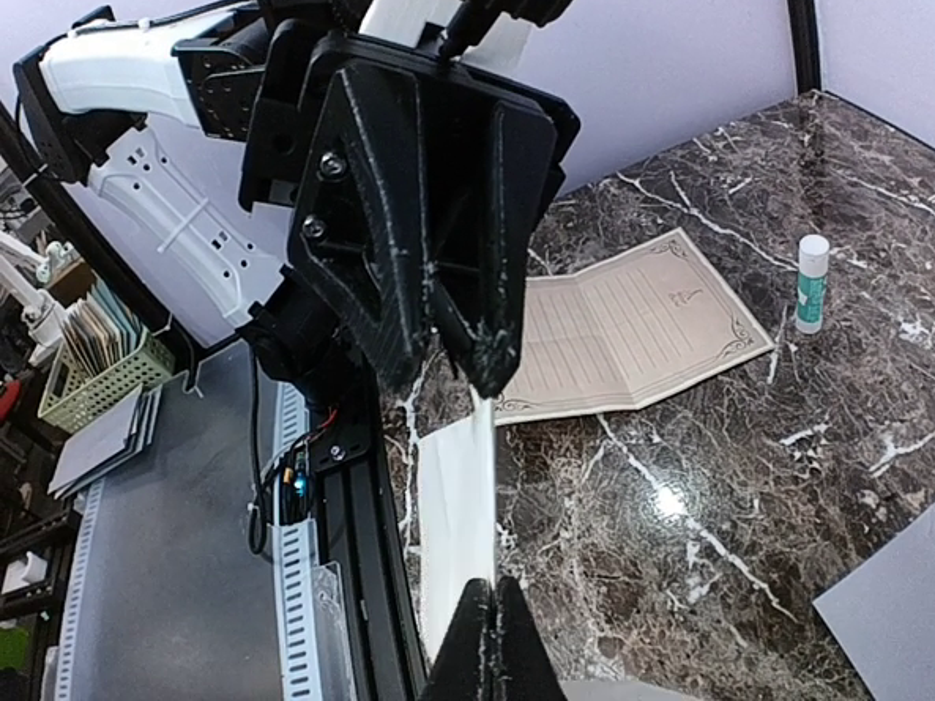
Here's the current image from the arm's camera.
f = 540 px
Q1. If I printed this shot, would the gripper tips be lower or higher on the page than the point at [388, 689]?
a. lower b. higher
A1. b

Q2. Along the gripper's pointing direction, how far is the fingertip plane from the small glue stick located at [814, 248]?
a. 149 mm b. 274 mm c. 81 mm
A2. b

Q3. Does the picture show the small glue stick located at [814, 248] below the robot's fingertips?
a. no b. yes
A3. a

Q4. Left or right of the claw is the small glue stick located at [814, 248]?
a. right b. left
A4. a

